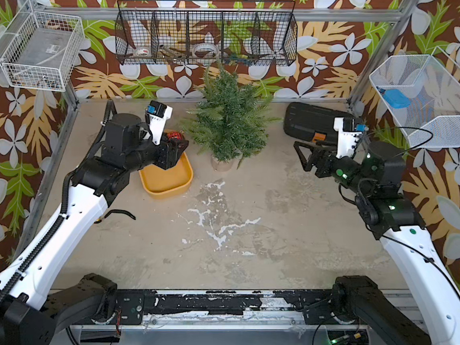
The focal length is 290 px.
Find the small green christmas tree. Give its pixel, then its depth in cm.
(224, 105), 78.0 cm
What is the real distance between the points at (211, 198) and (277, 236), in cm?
23.1
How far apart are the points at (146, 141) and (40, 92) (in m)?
0.595
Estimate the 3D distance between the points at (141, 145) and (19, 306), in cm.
32.7
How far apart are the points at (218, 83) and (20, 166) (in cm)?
66.5
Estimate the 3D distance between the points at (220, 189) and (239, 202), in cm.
7.5
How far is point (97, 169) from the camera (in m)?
0.529
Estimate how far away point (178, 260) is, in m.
0.837
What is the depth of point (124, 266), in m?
0.827
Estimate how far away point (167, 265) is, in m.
0.828
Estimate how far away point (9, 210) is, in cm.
85.2
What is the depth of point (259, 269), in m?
0.821
